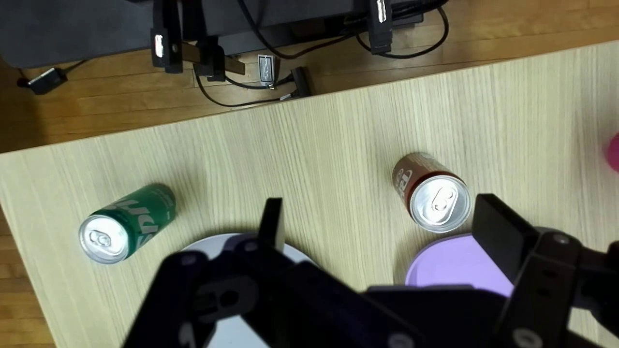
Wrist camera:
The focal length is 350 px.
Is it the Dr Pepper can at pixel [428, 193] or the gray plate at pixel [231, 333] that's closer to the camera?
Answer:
The Dr Pepper can sits closer.
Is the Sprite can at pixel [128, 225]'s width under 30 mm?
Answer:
no
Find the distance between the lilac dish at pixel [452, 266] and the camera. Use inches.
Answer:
Approximately 17.3 in.
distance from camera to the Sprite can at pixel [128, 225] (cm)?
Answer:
Approximately 35.7 cm.
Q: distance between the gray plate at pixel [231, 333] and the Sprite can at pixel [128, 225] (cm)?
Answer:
Estimated: 22.2 cm.
